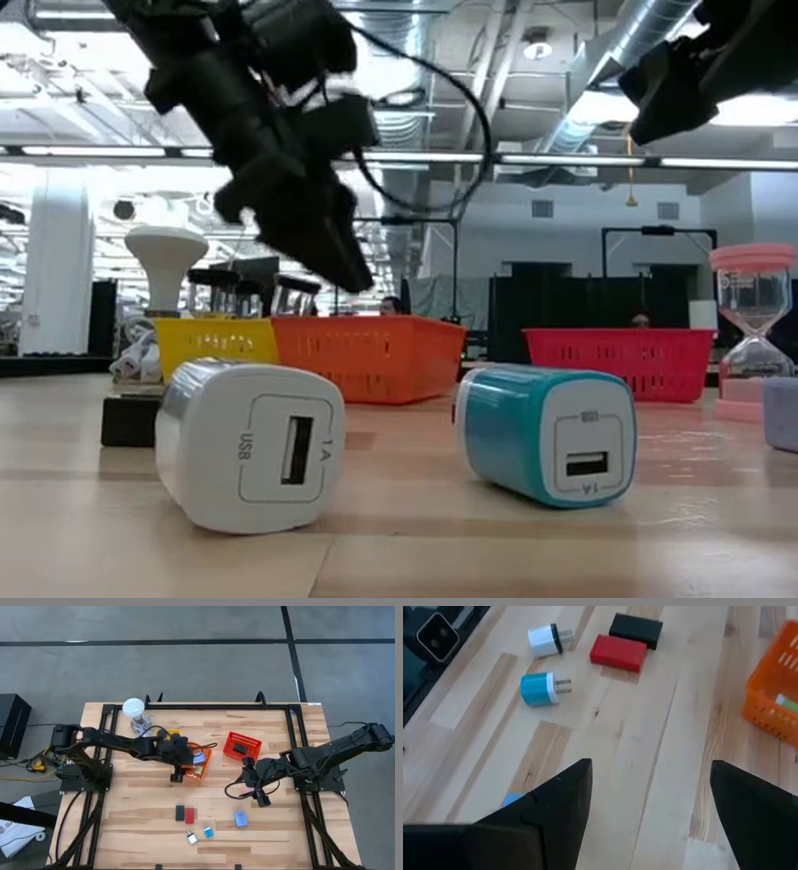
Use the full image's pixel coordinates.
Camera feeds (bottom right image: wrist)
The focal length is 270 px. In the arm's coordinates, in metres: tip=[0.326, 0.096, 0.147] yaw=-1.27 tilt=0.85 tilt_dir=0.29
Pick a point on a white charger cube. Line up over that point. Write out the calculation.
White charger cube: pixel (543, 640)
Where the gripper would land: (637, 827)
Offset right in the image ≈ -0.107 m
Offset up in the image ≈ 0.203 m
Image right, in the arm's axes = (cos(yaw), sin(yaw)) = (cos(-1.27), sin(-1.27)) = (0.296, -0.955)
Image up, in the arm's axes = (-sin(yaw), cos(yaw)) = (0.955, 0.296)
Move = offset right × image right + offset up × image up = -0.107 × (0.296, -0.955) + 0.203 × (0.955, 0.296) = (0.162, 0.162) m
New position = tip + move = (0.326, 0.096) + (0.162, 0.162) = (0.488, 0.258) m
Length of the move = √(0.162² + 0.162²) = 0.229 m
Lined up before moving (within 0.02 m)? 0.229 ≥ 0.02, so no
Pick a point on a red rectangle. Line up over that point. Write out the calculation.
Red rectangle: pixel (618, 653)
Where the gripper would land: (637, 827)
Offset right in the image ≈ -0.019 m
Offset up in the image ≈ 0.190 m
Image right, in the arm's axes = (cos(yaw), sin(yaw)) = (cos(-1.27), sin(-1.27)) = (0.296, -0.955)
Image up, in the arm's axes = (-sin(yaw), cos(yaw)) = (0.955, 0.296)
Move = offset right × image right + offset up × image up = -0.019 × (0.296, -0.955) + 0.190 × (0.955, 0.296) = (0.176, 0.074) m
New position = tip + move = (0.326, 0.096) + (0.176, 0.074) = (0.502, 0.170) m
Length of the move = √(0.176² + 0.074²) = 0.191 m
Lined up before moving (within 0.02 m)? 0.191 ≥ 0.02, so no
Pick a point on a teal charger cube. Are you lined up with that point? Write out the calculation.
Teal charger cube: pixel (538, 688)
Where the gripper would land: (637, 827)
Offset right in the image ≈ -0.102 m
Offset up in the image ≈ 0.133 m
Image right, in the arm's axes = (cos(yaw), sin(yaw)) = (cos(-1.27), sin(-1.27)) = (0.296, -0.955)
Image up, in the arm's axes = (-sin(yaw), cos(yaw)) = (0.955, 0.296)
Move = offset right × image right + offset up × image up = -0.102 × (0.296, -0.955) + 0.133 × (0.955, 0.296) = (0.097, 0.137) m
New position = tip + move = (0.326, 0.096) + (0.097, 0.137) = (0.423, 0.233) m
Length of the move = √(0.097² + 0.137²) = 0.168 m
Lined up (within 0.02 m)? 0.168 ≥ 0.02, so no
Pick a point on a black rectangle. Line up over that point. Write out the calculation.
Black rectangle: pixel (636, 628)
Where the gripper would land: (637, 827)
Offset right in the image ≈ 0.003 m
Offset up in the image ≈ 0.229 m
Image right, in the arm's axes = (cos(yaw), sin(yaw)) = (cos(-1.27), sin(-1.27)) = (0.296, -0.955)
Image up, in the arm's axes = (-sin(yaw), cos(yaw)) = (0.955, 0.296)
Move = offset right × image right + offset up × image up = 0.003 × (0.296, -0.955) + 0.229 × (0.955, 0.296) = (0.220, 0.065) m
New position = tip + move = (0.326, 0.096) + (0.220, 0.065) = (0.546, 0.161) m
Length of the move = √(0.220² + 0.065²) = 0.229 m
Lined up before moving (within 0.02 m)? 0.229 ≥ 0.02, so no
